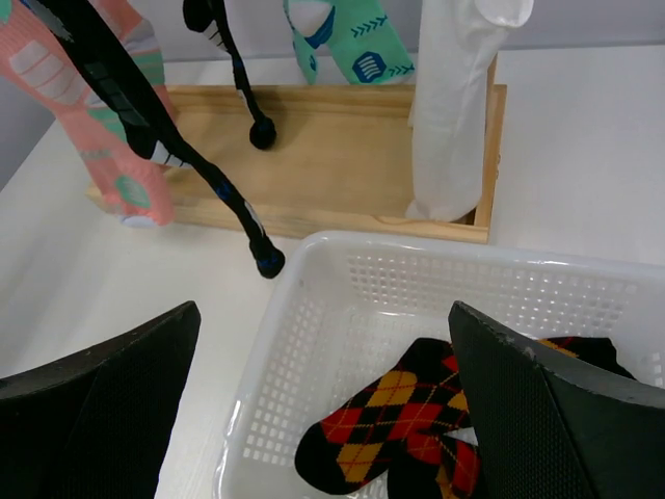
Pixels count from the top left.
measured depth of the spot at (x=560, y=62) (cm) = 59
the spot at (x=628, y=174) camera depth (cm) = 47
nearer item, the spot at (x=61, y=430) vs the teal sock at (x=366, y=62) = spot at (x=61, y=430)
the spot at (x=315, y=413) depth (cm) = 41
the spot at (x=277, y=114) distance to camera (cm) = 66
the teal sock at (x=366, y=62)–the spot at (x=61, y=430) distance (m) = 0.57
